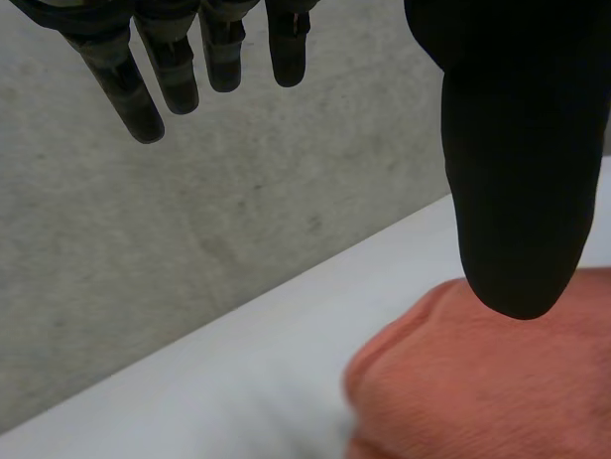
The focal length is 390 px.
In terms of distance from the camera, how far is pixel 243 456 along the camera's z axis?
283mm

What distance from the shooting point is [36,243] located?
1.697 ft

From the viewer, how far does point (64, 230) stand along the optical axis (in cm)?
53.2

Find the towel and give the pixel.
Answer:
[490,391]

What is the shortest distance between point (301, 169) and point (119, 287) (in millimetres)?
349

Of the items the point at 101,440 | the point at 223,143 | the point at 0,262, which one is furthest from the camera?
the point at 223,143

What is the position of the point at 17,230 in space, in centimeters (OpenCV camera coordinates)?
(-38.2, 0.2, 50.8)

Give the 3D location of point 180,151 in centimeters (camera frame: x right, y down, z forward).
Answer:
(-19.4, -12.0, 60.0)

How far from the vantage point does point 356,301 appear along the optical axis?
480 millimetres

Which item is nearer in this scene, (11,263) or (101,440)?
(101,440)

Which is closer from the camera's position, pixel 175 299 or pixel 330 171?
pixel 175 299

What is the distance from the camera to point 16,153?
0.51 metres

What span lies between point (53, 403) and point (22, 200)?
0.28 meters

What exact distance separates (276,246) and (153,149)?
0.817ft

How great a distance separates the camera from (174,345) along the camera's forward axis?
57.9 cm

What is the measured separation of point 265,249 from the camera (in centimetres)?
66.1

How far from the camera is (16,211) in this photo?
50.7 centimetres

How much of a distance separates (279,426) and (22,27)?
0.59 metres
